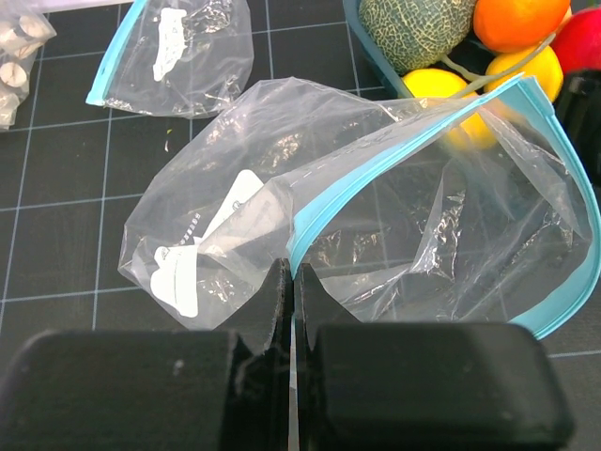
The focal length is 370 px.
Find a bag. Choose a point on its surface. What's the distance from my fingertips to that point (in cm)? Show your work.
Where the fingertips would meet: at (293, 272), depth ≈ 14.9 cm
Bag: at (178, 58), depth ≈ 46.1 cm
Forward = object depth - fingertip depth = 46.1 - 14.9 = 31.2 cm
Right of the fingertips ≈ -15.1 cm
Down from the fingertips ≈ -23.1 cm
Straight-line distance = √(forward² + right² + down²) = √(31.2² + (-15.1)² + (-23.1)²) = 41.7 cm
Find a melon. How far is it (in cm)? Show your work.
Pixel: (416, 32)
Edges: (371, 37), (464, 37)
Apparent size = 464 - 371 = 93 px
Real size ≈ 9.3 cm
Distance = focal length · real size / apparent size = 370 · 9.3 / 93 = 37.0 cm
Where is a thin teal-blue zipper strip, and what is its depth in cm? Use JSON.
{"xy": [111, 58], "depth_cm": 43.6}
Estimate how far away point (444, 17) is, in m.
0.35
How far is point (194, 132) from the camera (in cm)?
44.3
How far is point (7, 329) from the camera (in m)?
0.39
